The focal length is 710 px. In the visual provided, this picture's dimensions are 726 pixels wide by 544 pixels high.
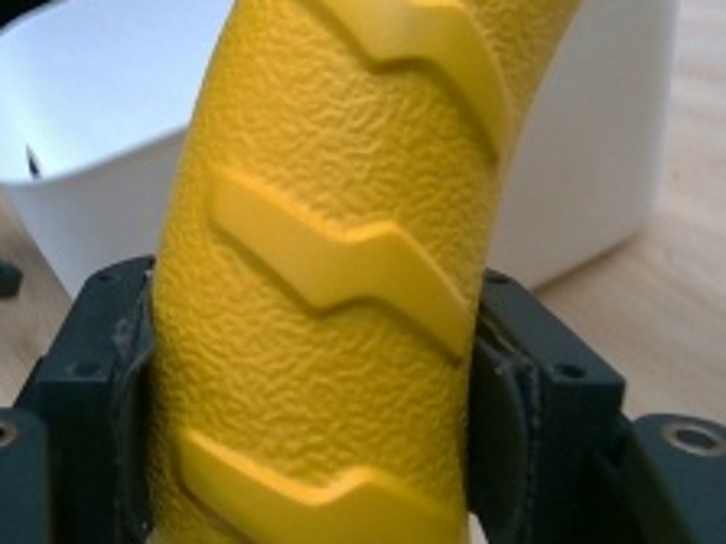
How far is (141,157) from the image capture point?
0.205m

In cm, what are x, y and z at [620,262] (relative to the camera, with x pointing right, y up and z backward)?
(10.8, 0.4, -32.9)

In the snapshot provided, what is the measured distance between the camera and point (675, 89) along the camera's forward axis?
417mm

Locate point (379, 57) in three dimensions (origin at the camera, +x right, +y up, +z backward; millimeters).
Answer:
(1, 22, -73)

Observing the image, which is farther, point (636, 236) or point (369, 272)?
point (636, 236)

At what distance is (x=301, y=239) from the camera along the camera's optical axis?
0.072m

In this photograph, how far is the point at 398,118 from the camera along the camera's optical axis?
7.4cm

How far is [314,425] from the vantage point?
7.2cm

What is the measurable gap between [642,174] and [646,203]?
0.018 meters

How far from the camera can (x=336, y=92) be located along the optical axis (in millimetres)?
73

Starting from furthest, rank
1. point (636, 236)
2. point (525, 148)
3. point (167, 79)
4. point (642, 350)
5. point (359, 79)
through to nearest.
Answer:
point (167, 79)
point (636, 236)
point (642, 350)
point (525, 148)
point (359, 79)

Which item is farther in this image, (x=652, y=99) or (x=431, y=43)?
(x=652, y=99)

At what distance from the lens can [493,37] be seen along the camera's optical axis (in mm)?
76

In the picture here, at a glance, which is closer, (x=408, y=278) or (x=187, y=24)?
(x=408, y=278)

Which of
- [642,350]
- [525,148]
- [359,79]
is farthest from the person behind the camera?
[642,350]

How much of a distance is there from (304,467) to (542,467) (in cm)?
2.4

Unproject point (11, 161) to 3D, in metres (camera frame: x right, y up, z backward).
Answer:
(-0.132, 0.042, -0.248)

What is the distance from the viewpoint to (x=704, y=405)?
0.270 metres

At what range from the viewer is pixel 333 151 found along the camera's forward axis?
73mm

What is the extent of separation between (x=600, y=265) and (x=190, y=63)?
224 millimetres

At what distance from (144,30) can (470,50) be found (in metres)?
0.319

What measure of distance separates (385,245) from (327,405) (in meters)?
0.017
